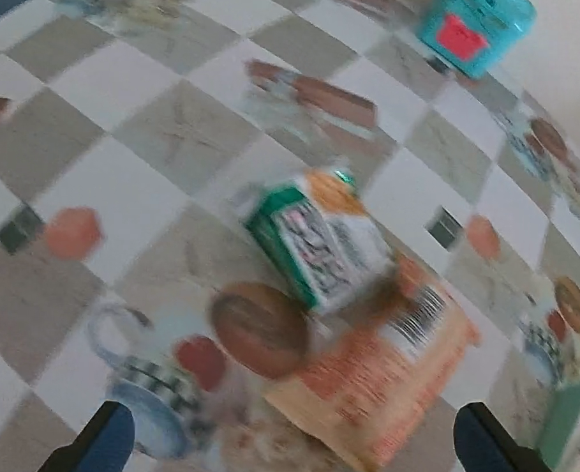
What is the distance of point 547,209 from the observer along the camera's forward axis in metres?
0.28

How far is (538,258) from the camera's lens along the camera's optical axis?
0.823 feet

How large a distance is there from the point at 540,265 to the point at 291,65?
22.9cm

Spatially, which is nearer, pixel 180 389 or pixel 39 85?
pixel 180 389

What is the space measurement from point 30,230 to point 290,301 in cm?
13.8

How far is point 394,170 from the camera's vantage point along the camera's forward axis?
0.789 ft

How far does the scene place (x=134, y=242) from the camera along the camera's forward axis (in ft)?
0.59

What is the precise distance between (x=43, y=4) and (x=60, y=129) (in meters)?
0.15

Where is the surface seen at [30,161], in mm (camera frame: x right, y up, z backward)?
(-143, 47, -182)

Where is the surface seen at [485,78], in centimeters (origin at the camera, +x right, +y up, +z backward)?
(18.7, 16.0, -32.9)

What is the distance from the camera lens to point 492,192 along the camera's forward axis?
0.856 ft

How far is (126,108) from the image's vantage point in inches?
8.28

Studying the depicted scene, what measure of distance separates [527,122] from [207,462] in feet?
1.26

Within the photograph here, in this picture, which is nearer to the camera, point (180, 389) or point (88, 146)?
point (180, 389)

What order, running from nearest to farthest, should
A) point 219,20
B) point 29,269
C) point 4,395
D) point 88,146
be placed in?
1. point 4,395
2. point 29,269
3. point 88,146
4. point 219,20

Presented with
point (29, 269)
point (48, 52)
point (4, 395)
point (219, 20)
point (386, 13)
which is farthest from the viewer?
point (386, 13)

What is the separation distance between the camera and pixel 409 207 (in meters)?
0.23

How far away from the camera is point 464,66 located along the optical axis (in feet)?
1.03

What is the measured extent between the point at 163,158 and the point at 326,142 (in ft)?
0.32

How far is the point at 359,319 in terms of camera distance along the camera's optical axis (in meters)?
0.19

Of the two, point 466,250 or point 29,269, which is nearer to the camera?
point 29,269

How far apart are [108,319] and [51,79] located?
165 mm

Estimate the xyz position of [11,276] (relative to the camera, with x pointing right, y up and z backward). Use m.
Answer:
(-0.136, -0.014, -0.156)
